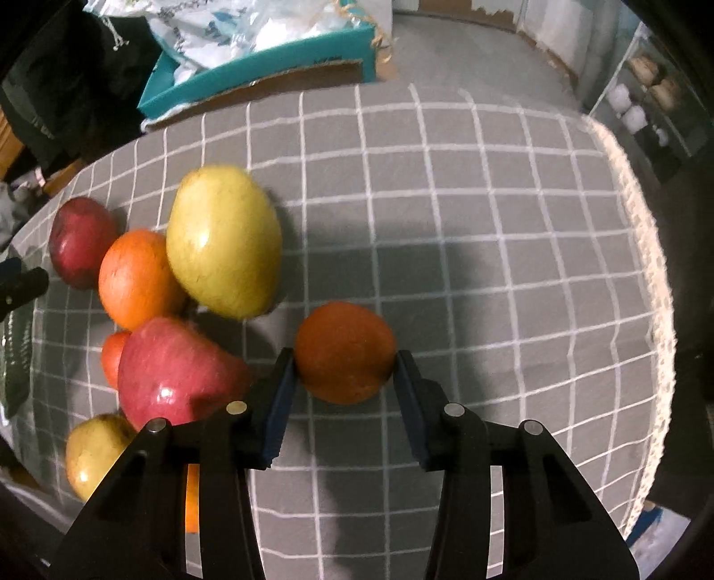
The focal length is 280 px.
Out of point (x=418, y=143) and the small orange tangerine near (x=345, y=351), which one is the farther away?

Point (x=418, y=143)

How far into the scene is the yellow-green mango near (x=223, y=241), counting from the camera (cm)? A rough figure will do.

Around 11 cm

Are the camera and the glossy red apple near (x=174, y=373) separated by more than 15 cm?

No

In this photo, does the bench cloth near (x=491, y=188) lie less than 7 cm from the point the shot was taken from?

No

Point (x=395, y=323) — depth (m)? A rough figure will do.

Around 0.15 m

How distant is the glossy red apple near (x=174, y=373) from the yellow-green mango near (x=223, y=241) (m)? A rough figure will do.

Around 0.06 m

